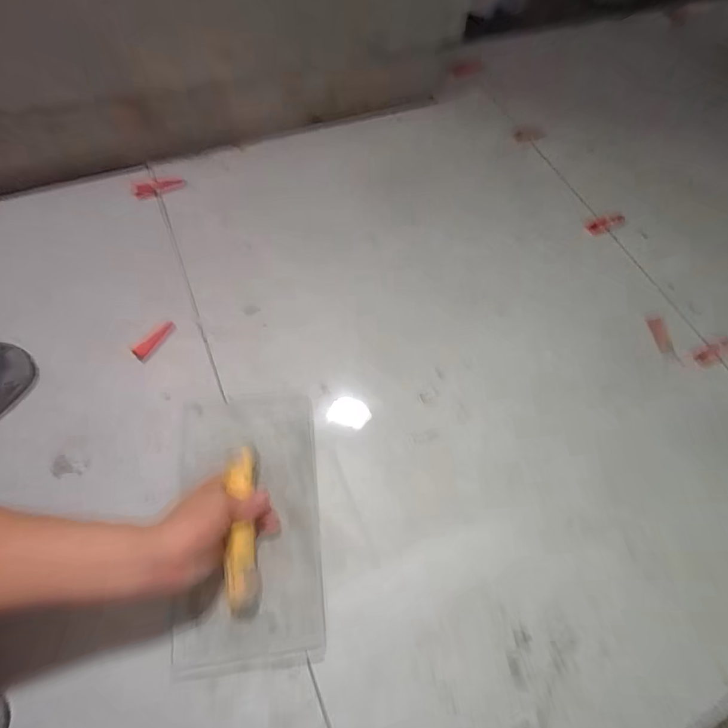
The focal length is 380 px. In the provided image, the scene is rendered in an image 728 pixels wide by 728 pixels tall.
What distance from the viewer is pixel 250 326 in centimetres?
58.9

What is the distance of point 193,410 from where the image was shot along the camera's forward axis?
19.56 inches

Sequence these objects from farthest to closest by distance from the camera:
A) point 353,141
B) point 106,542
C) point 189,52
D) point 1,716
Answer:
point 353,141 → point 189,52 → point 1,716 → point 106,542

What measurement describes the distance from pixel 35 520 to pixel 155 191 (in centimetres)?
57.5

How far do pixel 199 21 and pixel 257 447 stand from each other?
0.573 metres

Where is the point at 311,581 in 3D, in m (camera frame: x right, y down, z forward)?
(-0.062, 0.254, 0.442)

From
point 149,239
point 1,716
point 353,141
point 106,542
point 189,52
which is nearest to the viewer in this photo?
point 106,542

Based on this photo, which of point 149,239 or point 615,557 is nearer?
point 615,557

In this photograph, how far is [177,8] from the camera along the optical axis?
0.482 m

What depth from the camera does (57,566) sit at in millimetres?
292

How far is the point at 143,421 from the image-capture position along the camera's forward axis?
508 mm

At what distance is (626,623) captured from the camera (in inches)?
17.36

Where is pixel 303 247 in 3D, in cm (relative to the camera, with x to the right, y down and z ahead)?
(-10.7, -20.5, 66.7)

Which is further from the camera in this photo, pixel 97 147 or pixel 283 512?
pixel 97 147

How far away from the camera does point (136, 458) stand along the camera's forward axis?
1.587ft

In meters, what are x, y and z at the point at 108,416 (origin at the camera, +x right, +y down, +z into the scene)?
(-0.344, 0.070, 0.511)

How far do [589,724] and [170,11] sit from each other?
0.978 m

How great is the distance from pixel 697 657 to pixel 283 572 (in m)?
0.474

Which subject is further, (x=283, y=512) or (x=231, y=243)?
(x=231, y=243)

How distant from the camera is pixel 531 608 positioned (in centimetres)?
45.6

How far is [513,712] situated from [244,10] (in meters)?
0.928

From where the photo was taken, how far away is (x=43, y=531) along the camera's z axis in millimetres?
298

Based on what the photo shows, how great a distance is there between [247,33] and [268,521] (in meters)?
0.673
